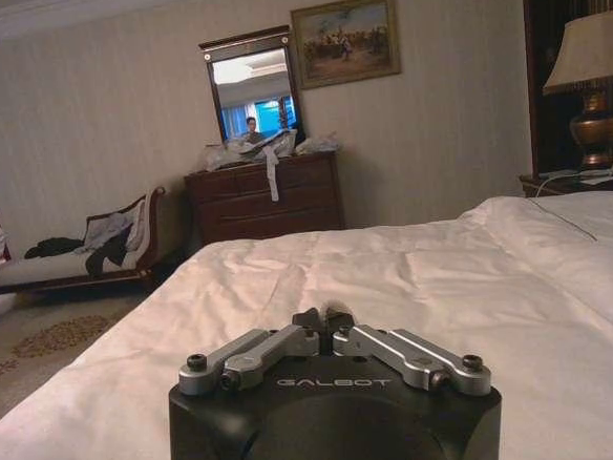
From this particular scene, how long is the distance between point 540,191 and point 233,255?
152.3cm

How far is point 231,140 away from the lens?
340.6cm

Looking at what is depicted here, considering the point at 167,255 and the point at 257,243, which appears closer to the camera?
the point at 257,243

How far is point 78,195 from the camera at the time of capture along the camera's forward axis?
3815mm

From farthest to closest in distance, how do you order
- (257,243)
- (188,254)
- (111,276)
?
1. (188,254)
2. (111,276)
3. (257,243)

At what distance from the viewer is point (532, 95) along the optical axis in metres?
3.191

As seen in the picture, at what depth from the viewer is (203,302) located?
1.104 m

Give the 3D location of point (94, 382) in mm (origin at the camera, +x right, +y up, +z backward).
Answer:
(-390, -282, -747)

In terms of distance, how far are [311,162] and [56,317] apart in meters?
2.309

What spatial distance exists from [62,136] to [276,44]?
213.2 cm

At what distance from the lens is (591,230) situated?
102.3 centimetres

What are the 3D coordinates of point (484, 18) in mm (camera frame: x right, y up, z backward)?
(1394, 1661, -3202)

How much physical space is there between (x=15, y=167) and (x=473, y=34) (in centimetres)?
423.6

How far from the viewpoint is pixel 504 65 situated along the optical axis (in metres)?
3.269

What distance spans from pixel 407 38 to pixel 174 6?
1938 millimetres

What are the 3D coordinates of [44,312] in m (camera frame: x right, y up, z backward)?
(-2.148, -0.677, -3.310)

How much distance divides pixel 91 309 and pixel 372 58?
3.014 m

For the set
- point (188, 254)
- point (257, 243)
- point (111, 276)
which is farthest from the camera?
point (188, 254)

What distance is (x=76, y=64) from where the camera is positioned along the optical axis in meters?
3.533

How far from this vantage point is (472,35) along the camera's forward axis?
323.6cm

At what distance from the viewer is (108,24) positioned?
3433 mm

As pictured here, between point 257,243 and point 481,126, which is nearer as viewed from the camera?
point 257,243

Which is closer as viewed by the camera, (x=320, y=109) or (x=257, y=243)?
(x=257, y=243)
